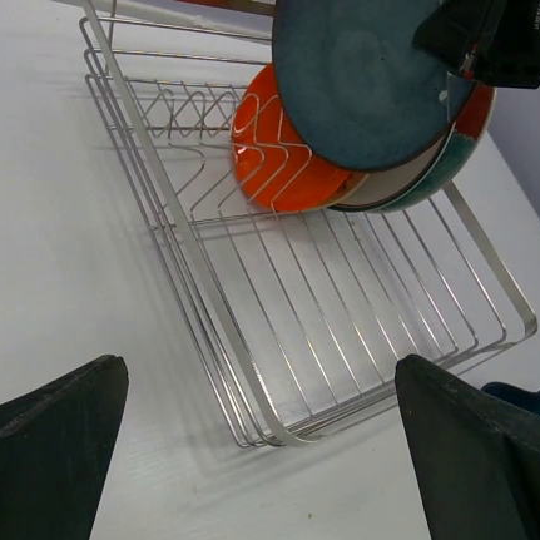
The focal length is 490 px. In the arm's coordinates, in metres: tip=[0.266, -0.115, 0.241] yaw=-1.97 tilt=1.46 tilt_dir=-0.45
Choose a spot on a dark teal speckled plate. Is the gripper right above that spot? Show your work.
Dark teal speckled plate: at (367, 99)
Going straight down, the gripper lands at: (120, 495)
Gap right in the image ≈ 0.118 m
Gap up in the image ≈ 0.286 m
Image right, in the arm's axes = (cos(yaw), sin(yaw)) = (cos(-1.97), sin(-1.97)) = (-0.389, -0.921)
Image up, in the arm's axes = (-sin(yaw), cos(yaw)) = (0.921, -0.389)
Move = gap right * image right + gap up * image up = 0.118 * (-0.389, -0.921) + 0.286 * (0.921, -0.389) = (0.218, -0.220) m
New position = tip + move = (0.266, -0.115) + (0.218, -0.220) = (0.484, -0.335) m
Length of the move = sqrt(0.218^2 + (-0.220)^2) = 0.310 m
Lined up (within 0.02 m)? 0.310 >= 0.02, so no
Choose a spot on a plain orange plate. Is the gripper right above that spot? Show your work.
Plain orange plate: at (278, 172)
Going straight down, the gripper lands at: (120, 495)
Gap right in the image ≈ 0.089 m
Gap up in the image ≈ 0.293 m
Image right, in the arm's axes = (cos(yaw), sin(yaw)) = (cos(-1.97), sin(-1.97)) = (-0.389, -0.921)
Image up, in the arm's axes = (-sin(yaw), cos(yaw)) = (0.921, -0.389)
Move = gap right * image right + gap up * image up = 0.089 * (-0.389, -0.921) + 0.293 * (0.921, -0.389) = (0.235, -0.196) m
New position = tip + move = (0.266, -0.115) + (0.235, -0.196) = (0.501, -0.311) m
Length of the move = sqrt(0.235^2 + (-0.196)^2) = 0.306 m
Lined up (within 0.02 m)? 0.306 >= 0.02, so no
